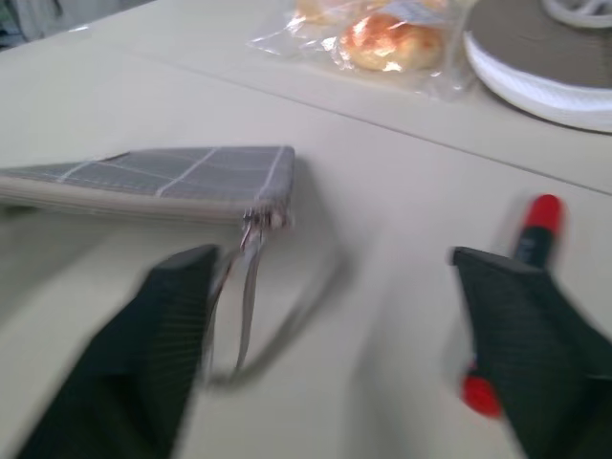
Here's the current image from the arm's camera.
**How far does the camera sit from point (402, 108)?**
Point (402, 108) sits about 0.288m away.

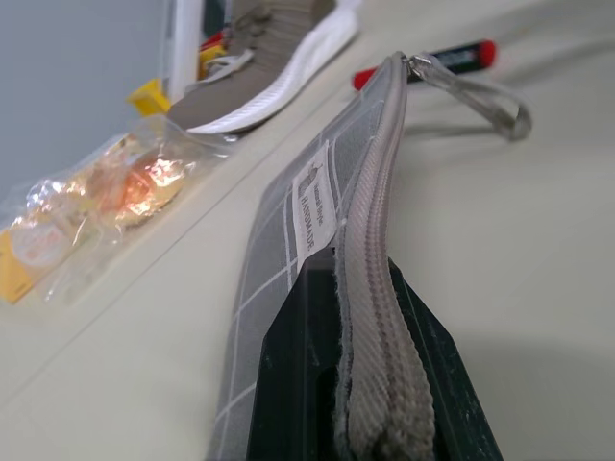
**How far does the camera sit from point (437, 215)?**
Point (437, 215) sits about 0.166m away.

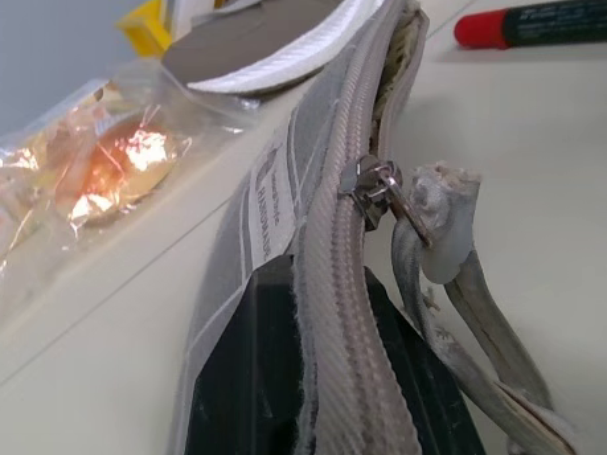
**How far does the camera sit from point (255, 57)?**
Point (255, 57) sits about 0.348m away.

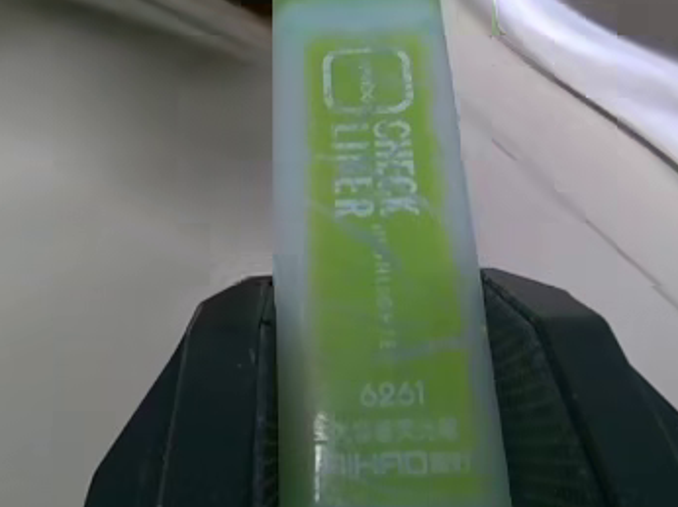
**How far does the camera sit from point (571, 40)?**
Point (571, 40) sits about 0.321m away.

